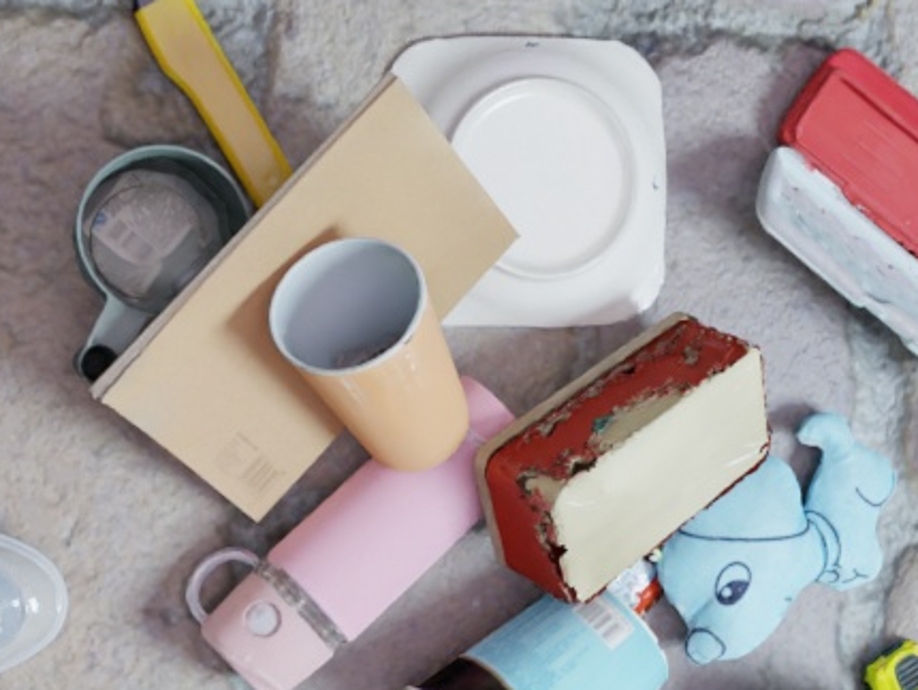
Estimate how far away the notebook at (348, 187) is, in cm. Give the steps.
Edges: (454, 150), (169, 455)
True span ≈ 21.2 cm
Span in the image = √((454 − 169)² + (455 − 150)²) = 417 px
Focal length ≈ 1960 px
Distance from the camera = focal length × true span ÷ span in the image = 1960 × 21.2 ÷ 417 = 99.6 cm
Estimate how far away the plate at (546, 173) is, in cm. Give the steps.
Edges: (527, 35), (527, 328)
True span ≈ 16.3 cm
Span in the image = 328 − 35 = 293 px
Distance from the camera = focal length × true span ÷ span in the image = 1960 × 16.3 ÷ 293 = 109.0 cm
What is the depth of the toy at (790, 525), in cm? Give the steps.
Edges: (683, 647), (891, 462)
True span ≈ 16.2 cm
Span in the image = √((891 − 683)² + (647 − 462)²) = 278 px
Distance from the camera = focal length × true span ÷ span in the image = 1960 × 16.2 ÷ 278 = 114.2 cm
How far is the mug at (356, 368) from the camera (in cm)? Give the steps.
Edges: (324, 242), (406, 471)
True span ≈ 12.3 cm
Span in the image = √((406 − 324)² + (471 − 242)²) = 243 px
Distance from the camera = focal length × true span ÷ span in the image = 1960 × 12.3 ÷ 243 = 99.2 cm
